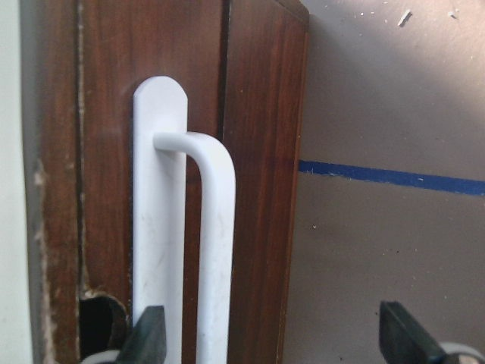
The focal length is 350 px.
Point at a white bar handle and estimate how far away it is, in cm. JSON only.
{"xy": [161, 98], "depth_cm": 13.7}
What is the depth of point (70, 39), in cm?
10.8
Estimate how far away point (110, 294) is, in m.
0.134
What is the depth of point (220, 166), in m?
0.130
